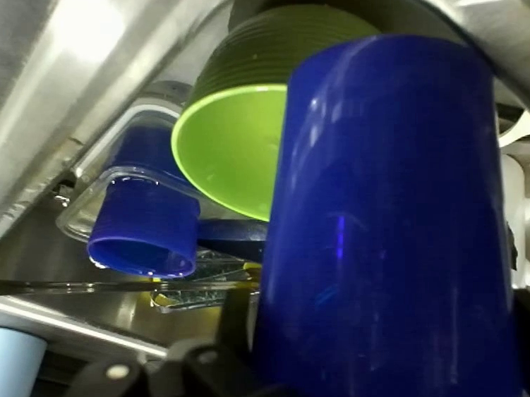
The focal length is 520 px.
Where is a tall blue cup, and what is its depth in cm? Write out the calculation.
Pixel: (387, 176)
Endpoints: (267, 235), (503, 233)
Size in pixels = √((503 − 267)² + (235 − 233)²) = 236 px
Actual size ≈ 6.3 cm
Depth = focal length × actual size ÷ size in pixels = 520 × 6.3 ÷ 236 = 13.9 cm
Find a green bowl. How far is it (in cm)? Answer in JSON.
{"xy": [235, 148], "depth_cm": 30.8}
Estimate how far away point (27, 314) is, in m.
0.49
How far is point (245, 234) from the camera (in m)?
0.37
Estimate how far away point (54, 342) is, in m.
0.60
